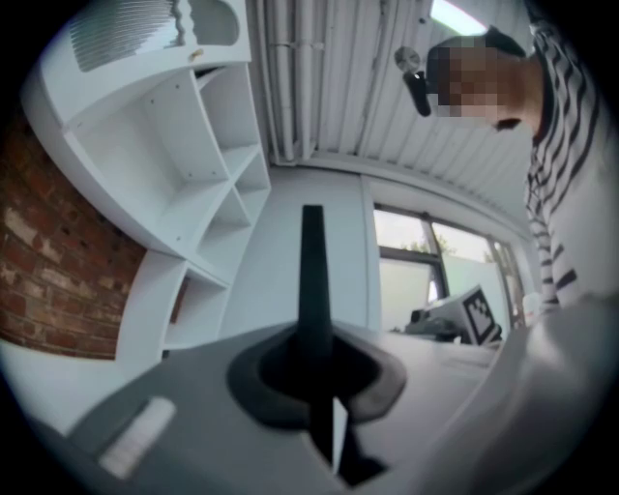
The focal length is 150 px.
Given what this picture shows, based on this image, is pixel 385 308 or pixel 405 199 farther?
pixel 405 199

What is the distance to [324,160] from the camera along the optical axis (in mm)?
1484

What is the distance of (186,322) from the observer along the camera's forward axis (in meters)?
0.49

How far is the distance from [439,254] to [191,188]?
2.31 meters

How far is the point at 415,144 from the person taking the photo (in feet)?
4.30

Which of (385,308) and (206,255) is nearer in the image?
(206,255)

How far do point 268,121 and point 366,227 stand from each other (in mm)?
1342

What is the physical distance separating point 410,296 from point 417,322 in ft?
5.04

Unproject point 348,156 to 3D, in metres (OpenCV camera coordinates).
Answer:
(0.448, -1.085, 1.555)

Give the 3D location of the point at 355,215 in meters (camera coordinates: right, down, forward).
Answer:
(0.399, -0.285, 1.270)

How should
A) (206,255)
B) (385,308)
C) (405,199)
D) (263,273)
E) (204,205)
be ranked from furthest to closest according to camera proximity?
1. (405,199)
2. (385,308)
3. (263,273)
4. (206,255)
5. (204,205)

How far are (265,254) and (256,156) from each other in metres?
0.66

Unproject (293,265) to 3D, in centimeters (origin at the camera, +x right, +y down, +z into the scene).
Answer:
(-12.4, 13.3, 101.6)

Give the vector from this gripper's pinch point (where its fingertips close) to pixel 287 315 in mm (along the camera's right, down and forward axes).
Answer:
(-154, 379, 745)

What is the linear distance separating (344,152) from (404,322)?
2010mm

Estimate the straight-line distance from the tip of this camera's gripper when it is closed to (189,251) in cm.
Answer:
43.4

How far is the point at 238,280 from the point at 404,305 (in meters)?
1.53

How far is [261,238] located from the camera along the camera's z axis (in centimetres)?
110.7

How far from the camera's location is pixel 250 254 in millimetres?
1037

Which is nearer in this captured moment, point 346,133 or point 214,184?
point 214,184

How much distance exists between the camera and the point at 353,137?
1.42m

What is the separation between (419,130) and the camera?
3.781 ft

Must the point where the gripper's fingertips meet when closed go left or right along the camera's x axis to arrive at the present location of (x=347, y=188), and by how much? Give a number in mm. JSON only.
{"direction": "right", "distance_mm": 377}

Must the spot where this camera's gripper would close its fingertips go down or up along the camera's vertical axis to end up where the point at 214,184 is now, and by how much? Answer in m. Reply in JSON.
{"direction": "up", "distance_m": 0.292}

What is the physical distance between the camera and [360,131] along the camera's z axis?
1.35 meters

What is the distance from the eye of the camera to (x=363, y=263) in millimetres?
1046

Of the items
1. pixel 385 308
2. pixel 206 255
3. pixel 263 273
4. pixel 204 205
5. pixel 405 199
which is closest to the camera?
pixel 204 205
